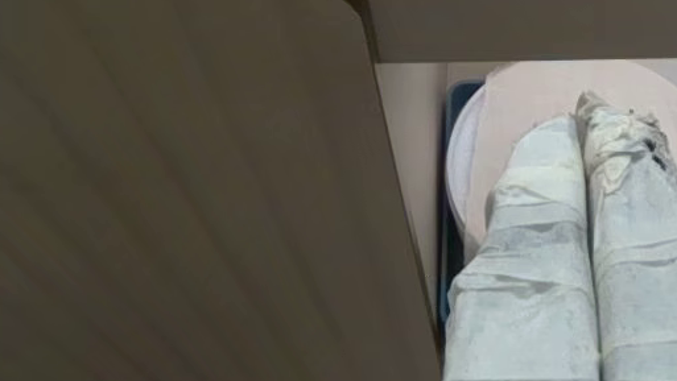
Give me the range from the camera to the ribbed door at pixel (60, 232). 54.6 centimetres
Give me the range from the camera to the spot at pixel (190, 323). 66.4 centimetres
Give me the range from the camera to the spot at pixel (254, 311). 63.6 centimetres
Give me the range from the camera to the spot at pixel (54, 324). 67.6 centimetres
Give me the range from the camera to the spot at pixel (126, 301). 62.9 centimetres
Give me the range from the camera to the spot at pixel (75, 94). 42.0 centimetres
